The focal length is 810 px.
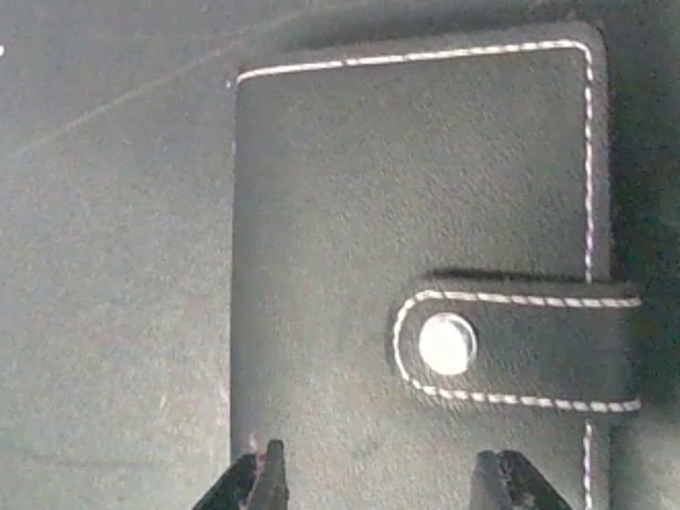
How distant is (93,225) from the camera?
0.665 ft

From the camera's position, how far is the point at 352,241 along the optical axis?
0.476 ft

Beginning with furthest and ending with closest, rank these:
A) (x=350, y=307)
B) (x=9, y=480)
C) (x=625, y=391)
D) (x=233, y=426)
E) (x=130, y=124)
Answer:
(x=9, y=480) > (x=130, y=124) > (x=233, y=426) > (x=350, y=307) > (x=625, y=391)

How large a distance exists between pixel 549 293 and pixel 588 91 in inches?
1.28

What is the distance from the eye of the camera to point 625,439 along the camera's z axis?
14.4 centimetres

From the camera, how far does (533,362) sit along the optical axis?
0.129m

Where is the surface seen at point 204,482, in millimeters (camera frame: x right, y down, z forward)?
(-31, 52, 189)

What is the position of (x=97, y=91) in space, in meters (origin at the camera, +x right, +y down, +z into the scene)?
(-0.061, -0.041, 0.200)

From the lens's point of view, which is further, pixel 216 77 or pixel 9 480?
pixel 9 480

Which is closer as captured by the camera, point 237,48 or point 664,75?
point 664,75

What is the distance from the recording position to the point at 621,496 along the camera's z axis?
145 millimetres

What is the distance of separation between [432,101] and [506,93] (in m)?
0.013

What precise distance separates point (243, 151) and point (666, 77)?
0.262ft

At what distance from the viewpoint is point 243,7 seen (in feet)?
0.587

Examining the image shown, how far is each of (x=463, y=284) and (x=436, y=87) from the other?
3.4 centimetres

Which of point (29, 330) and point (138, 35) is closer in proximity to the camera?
point (138, 35)

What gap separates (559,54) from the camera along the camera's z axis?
5.00 inches

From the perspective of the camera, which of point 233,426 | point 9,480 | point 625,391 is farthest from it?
point 9,480

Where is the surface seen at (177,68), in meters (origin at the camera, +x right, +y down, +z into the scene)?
(-0.038, -0.044, 0.188)

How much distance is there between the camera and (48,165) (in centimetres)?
20.9

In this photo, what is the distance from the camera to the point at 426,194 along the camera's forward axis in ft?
0.453

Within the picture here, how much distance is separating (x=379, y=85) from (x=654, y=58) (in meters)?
0.049

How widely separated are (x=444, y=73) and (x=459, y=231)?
27 millimetres
